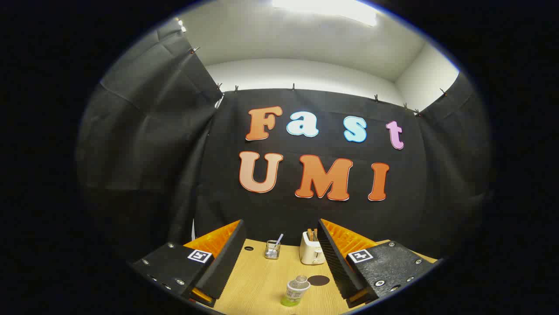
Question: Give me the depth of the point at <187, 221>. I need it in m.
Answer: about 0.744 meters

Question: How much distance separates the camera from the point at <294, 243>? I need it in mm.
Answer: about 783 millimeters

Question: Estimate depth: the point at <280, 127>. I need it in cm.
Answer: about 101.7 centimeters

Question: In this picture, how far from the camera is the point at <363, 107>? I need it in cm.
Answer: about 102.9 centimeters

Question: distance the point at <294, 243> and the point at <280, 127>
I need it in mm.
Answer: about 919 millimeters

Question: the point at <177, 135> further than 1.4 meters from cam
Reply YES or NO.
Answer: NO

